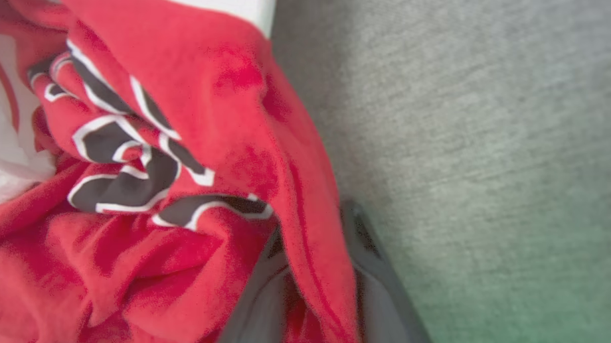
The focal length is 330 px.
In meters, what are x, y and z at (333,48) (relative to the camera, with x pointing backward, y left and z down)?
(-0.108, -0.009, -0.040)

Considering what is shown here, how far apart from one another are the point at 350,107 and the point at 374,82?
10 millimetres

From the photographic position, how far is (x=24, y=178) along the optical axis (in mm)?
140

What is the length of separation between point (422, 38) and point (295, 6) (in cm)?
4.6

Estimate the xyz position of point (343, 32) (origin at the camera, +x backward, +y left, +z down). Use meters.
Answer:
(-0.106, -0.012, -0.045)

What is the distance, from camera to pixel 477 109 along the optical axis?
86 mm

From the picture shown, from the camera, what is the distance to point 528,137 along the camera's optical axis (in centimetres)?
8.0

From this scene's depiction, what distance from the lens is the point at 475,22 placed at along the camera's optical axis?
0.088 metres

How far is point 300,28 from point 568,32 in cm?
7.7

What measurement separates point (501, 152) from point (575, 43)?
0.030m

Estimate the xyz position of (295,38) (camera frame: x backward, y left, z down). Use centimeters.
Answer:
(-11.5, 0.3, -4.6)

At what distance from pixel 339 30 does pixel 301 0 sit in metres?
0.019

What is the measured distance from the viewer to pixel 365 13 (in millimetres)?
103

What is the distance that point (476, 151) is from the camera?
0.278ft

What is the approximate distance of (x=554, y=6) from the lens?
3.09 inches

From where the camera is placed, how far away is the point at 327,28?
0.109m

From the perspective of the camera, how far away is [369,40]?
4.01 inches
